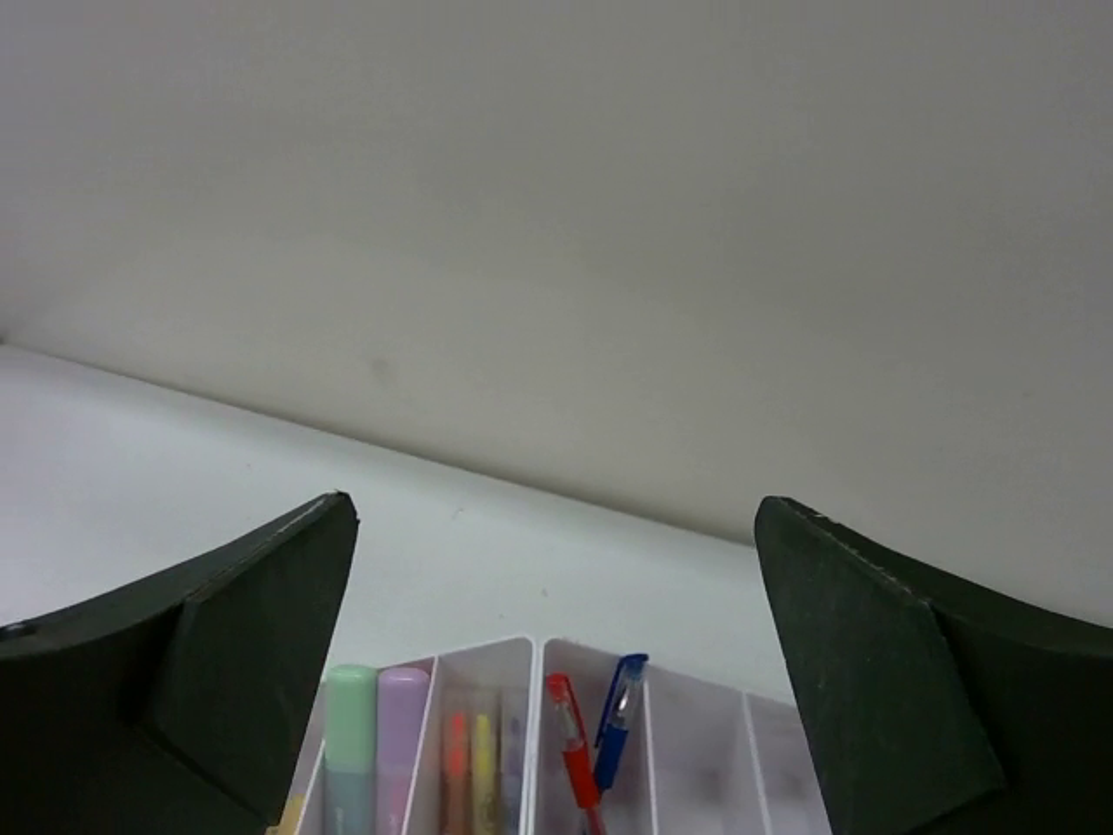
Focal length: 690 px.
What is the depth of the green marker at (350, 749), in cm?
33.1
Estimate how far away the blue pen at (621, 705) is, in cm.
32.0
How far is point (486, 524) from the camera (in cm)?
53.1
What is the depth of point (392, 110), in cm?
40.4
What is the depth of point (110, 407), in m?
0.65
